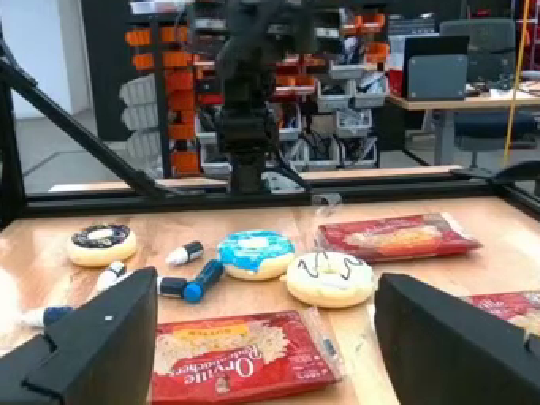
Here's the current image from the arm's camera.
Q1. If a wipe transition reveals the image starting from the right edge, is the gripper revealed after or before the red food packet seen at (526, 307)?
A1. After.

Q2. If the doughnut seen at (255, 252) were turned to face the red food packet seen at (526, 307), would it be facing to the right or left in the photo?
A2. Right.

